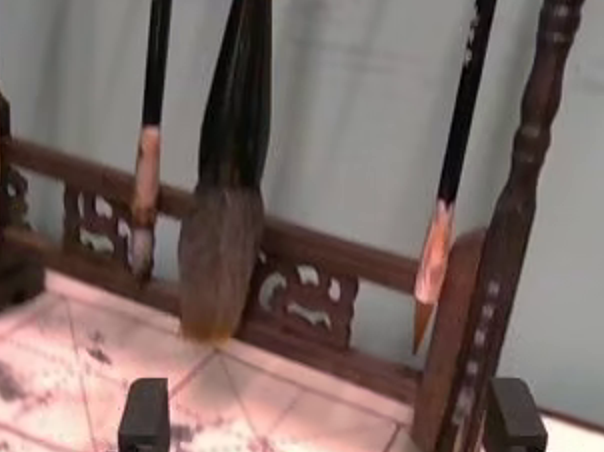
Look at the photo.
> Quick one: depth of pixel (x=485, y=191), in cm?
Depth: 39.0 centimeters.
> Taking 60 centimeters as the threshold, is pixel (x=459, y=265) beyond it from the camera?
No.
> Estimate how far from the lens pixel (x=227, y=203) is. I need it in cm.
Roughly 29.0 centimeters from the viewpoint.
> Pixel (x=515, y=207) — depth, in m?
Depth: 0.268 meters.
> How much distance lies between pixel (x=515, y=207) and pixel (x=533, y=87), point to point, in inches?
roughly 1.6 inches
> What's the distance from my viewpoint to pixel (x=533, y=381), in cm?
41.3 centimeters from the camera.
